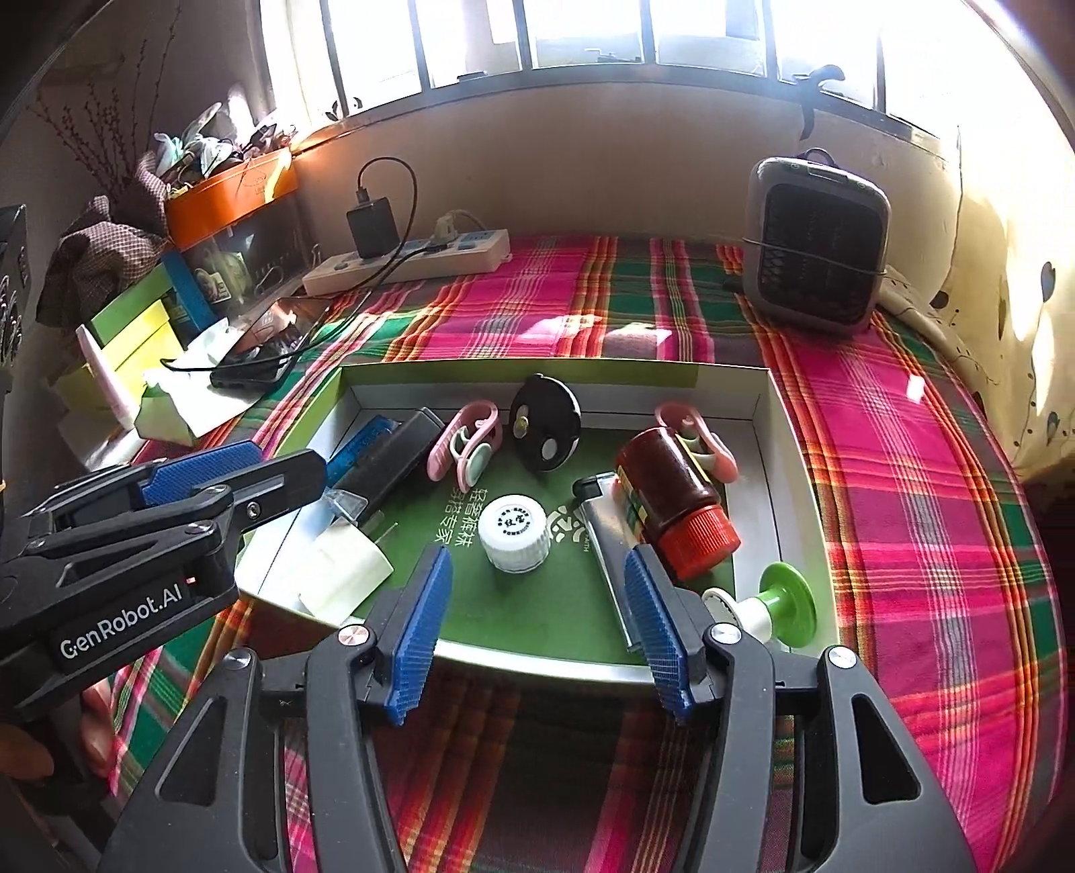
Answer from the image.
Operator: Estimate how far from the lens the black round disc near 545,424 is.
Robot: I'd say 18.8cm.
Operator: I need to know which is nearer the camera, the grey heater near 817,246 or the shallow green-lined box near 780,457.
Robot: It's the shallow green-lined box.
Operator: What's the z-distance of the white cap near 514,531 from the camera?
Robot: I'd estimate 15.3cm.
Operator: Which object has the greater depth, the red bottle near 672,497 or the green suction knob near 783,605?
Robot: The more distant is the red bottle.
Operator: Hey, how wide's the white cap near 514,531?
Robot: Something like 2.6cm.
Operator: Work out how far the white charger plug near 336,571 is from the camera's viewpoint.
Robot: The white charger plug near 336,571 sits about 14.5cm away.
